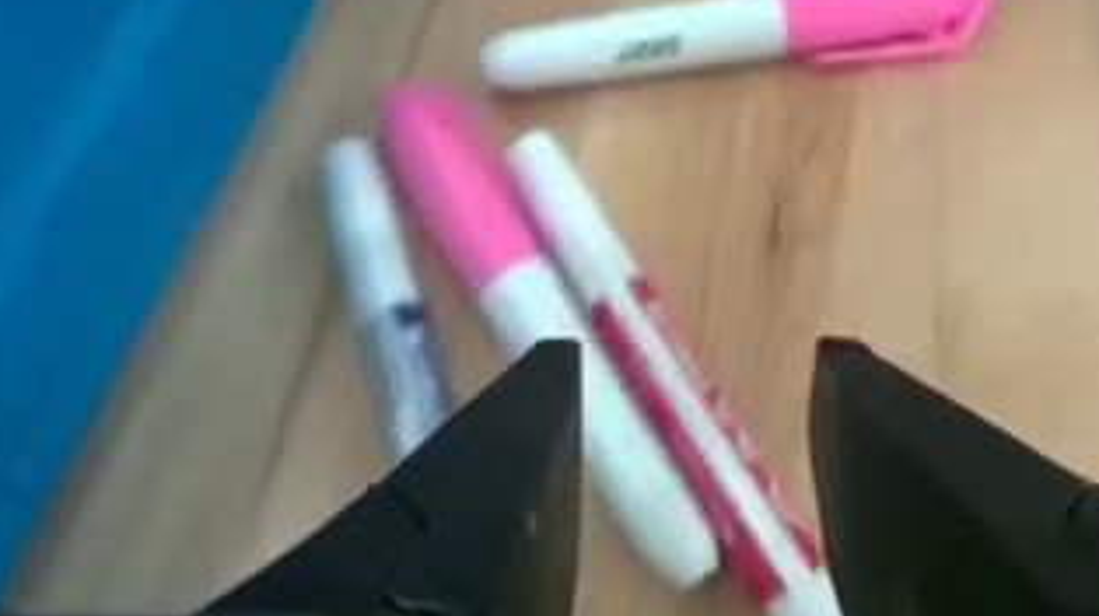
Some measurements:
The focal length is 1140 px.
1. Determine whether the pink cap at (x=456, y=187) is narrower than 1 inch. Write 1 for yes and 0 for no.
1
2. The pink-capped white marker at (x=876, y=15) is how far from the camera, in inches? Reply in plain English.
I'd estimate 7.5 inches.
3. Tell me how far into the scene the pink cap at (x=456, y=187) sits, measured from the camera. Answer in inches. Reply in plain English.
Approximately 6.9 inches.
